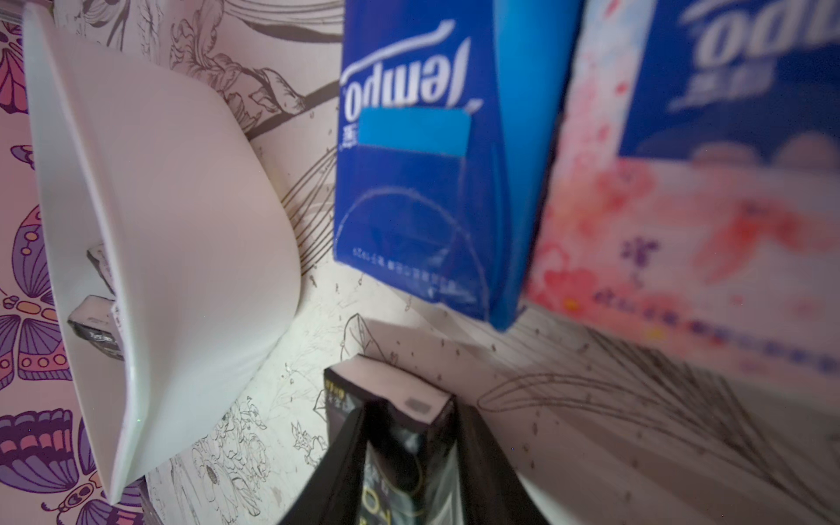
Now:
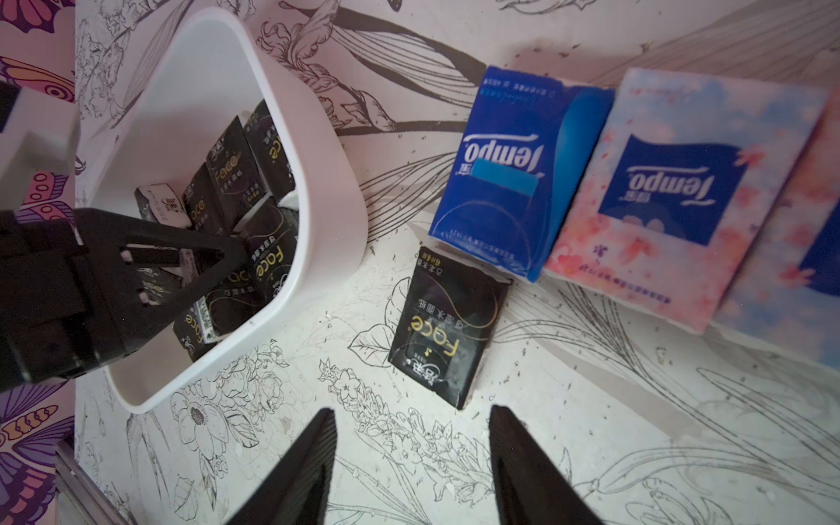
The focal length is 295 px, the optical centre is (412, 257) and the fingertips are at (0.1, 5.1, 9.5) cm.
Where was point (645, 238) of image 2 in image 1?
[774, 198]
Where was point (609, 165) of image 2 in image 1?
[628, 24]
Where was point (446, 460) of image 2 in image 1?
out of view
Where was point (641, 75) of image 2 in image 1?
out of view
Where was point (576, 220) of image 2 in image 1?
[570, 186]
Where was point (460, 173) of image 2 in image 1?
[345, 146]
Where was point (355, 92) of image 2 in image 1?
[258, 74]
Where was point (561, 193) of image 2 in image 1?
[524, 132]
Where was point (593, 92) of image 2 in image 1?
out of view
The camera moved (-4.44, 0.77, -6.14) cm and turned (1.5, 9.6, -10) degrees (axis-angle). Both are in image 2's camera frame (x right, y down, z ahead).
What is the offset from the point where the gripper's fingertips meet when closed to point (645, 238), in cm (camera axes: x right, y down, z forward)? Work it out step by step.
In image 1: (774, 198)
Lens distortion: small
With the camera's turn undone = (774, 198) rotated by (-1.5, -9.6, 10) degrees = (673, 264)
Disparity in x = 673 - 645 = 28 px
Pixels from centre = 673 - 412 = 261 px
Depth = (focal length · move right - pixels from centre · move ahead) / disparity = (295 · (-4.44) - 261 · (-6.14)) / 28 = (-1309.8 - (-1602.54)) / 28 = 292.74 / 28 = 10.5 cm
Right of the camera = (x - centre x) · depth / focal length = (645 - 412) · 10.5 / 295 = 8.3 cm
Down from the camera = (y - centre y) · depth / focal length = (238 - 257) · 10.5 / 295 = -0.7 cm
From the fingertips = (right, down, depth) - fingertips = (8.3, -0.7, 10.5) - (0.1, 5.1, 9.5) = (8.2, -5.8, 1.0) cm
Between the fingers? no
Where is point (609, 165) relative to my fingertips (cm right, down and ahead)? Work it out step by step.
In image 1: (628, 24)
Lens distortion: small
With the camera's turn undone = (628, 24) rotated by (-1.5, -9.6, 10) degrees = (588, 92)
Disparity in y = 92 - 165 = -73 px
Pixels from centre = 92 - 257 = -165 px
Depth = (focal length · move down - pixels from centre · move ahead) / disparity = (295 · 0.77 - (-165) · (-6.14)) / (-73) = (227.15 - 1013.1) / (-73) = -785.95 / (-73) = 10.8 cm
Right of the camera ≈ 7.2 cm
Down from the camera ≈ -3.1 cm
From the fingertips = (right, down, depth) - fingertips = (7.2, -3.1, 10.8) - (0.1, 5.1, 9.5) = (7.1, -8.2, 1.3) cm
Between the fingers? no
